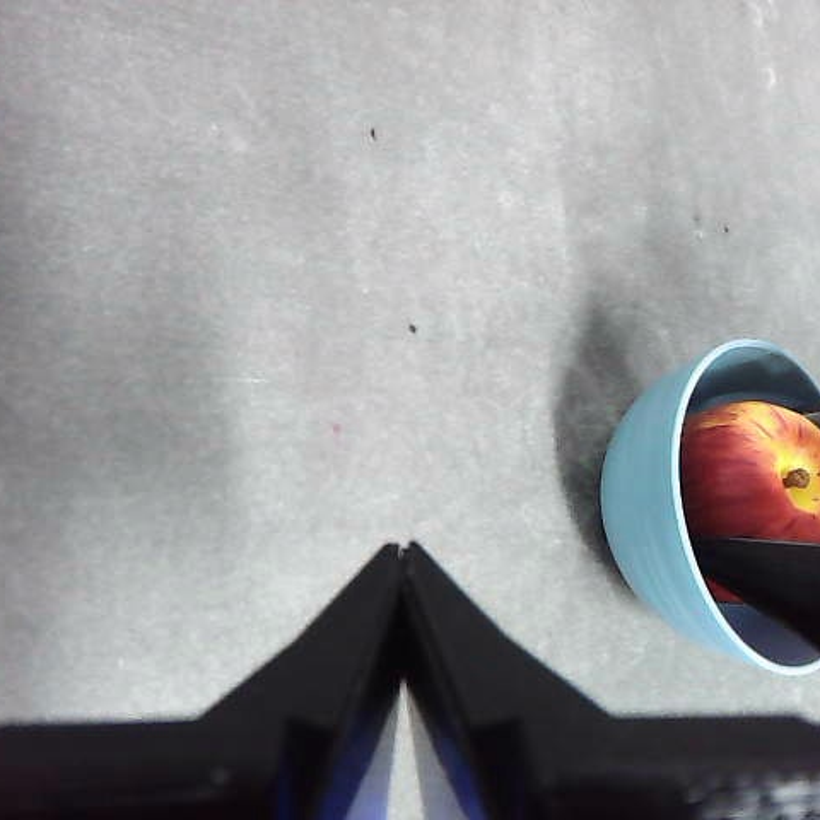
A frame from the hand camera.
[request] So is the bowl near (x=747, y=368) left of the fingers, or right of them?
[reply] right
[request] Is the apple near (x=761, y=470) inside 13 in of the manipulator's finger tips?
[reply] yes
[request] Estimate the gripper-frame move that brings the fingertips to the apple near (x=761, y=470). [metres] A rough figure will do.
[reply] right by 0.12, down by 0.04, forward by 0.14
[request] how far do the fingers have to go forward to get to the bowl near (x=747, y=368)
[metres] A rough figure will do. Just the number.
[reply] 0.18
